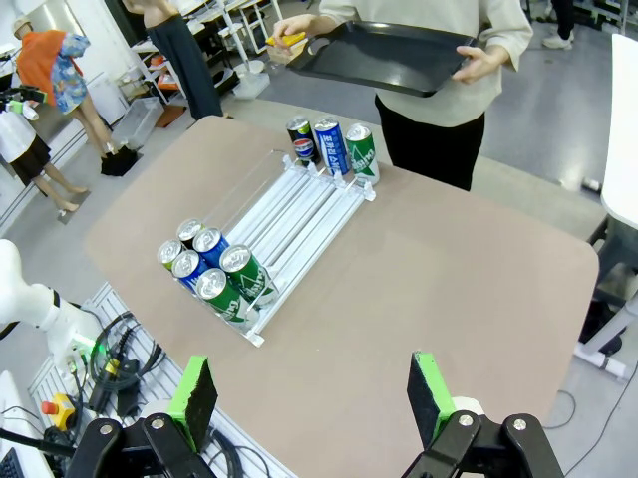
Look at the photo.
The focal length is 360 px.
How far does the camera sit from the spot at pixel x=19, y=201 (m)? Answer: 3.17 m
How far does the camera sit from the spot at pixel x=332, y=262 (m)? Answer: 0.67 m
How far does the camera sit from the spot at pixel x=570, y=284 (m)? Answer: 0.52 m
How far does the camera sit from the spot at pixel x=12, y=232 (m)? Answer: 3.04 m
How far does the camera sit from the spot at pixel x=133, y=164 (m)? Answer: 2.78 m
